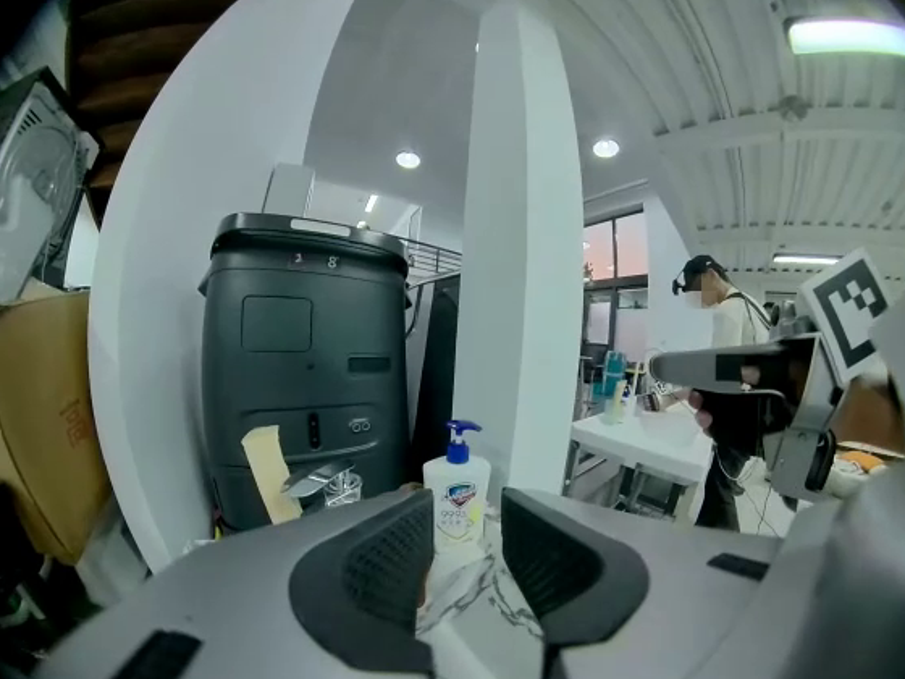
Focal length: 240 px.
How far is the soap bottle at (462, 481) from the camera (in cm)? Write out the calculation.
True span ~ 7.8 cm
Edge pixels: (429, 488), (488, 477)
Apparent span = sqrt((488 - 429)**2 + (488 - 477)**2) = 60 px
Distance from the camera = focal length * true span / apparent span = 240 * 7.8 / 60 = 31.2 cm
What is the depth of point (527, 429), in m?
0.473
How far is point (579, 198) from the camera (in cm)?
50.0
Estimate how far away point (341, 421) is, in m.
0.561
